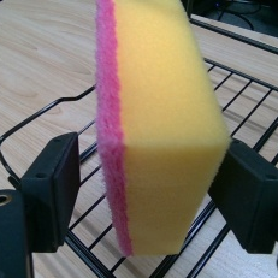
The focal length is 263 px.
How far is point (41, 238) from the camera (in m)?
0.08
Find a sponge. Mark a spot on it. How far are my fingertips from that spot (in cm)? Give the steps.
Where the fingertips would meet: pixel (142, 159), depth ≈ 11.2 cm
Sponge: pixel (162, 120), depth ≈ 5.7 cm
Ahead = object depth − fingertip depth = 5.7 − 11.2 = -5.5 cm
Right of the fingertips ≈ 0.0 cm
Down from the fingertips ≈ -1.2 cm
Distance = √(ahead² + right² + down²) = √((-5.5)² + 0.0² + (-1.2)²) = 5.6 cm
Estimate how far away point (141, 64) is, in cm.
6.8
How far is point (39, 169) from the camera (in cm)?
7.8
